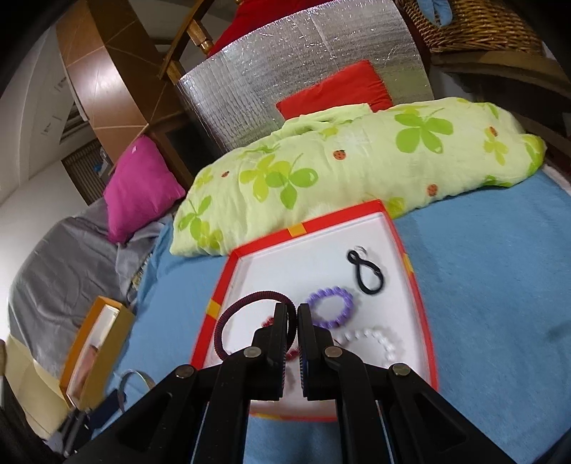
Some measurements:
[request] How far back from the lens is the tray at (392, 262)? Tell me briefly.
[reply] The tray at (392, 262) sits 24.1 centimeters from the camera.
[request] How far back from the lens is the spot at (399, 262)? Tell me briefly.
[reply] The spot at (399, 262) sits 23.5 centimeters from the camera.
[request] How far back from the lens is the spot at (253, 77)? Tell me briefly.
[reply] The spot at (253, 77) sits 67.7 centimeters from the camera.
[request] How far back from the lens is the spot at (387, 197)? Tell me briefly.
[reply] The spot at (387, 197) sits 28.9 centimeters from the camera.
[request] How far back from the lens is the spot at (134, 249)? Tell me briefly.
[reply] The spot at (134, 249) sits 61.7 centimeters from the camera.
[request] How far back from the lens is the spot at (374, 228)? Tell me briefly.
[reply] The spot at (374, 228) sits 29.2 centimeters from the camera.
[request] What's the distance to the spot at (337, 242) from the camera position? Tell me briefly.
[reply] The spot at (337, 242) lies at roughly 30.8 centimeters from the camera.
[request] Please tell me the depth of the spot at (340, 378) as seen from the camera. Tell me briefly.
[reply] Looking through the camera, the spot at (340, 378) is about 6.5 centimeters away.
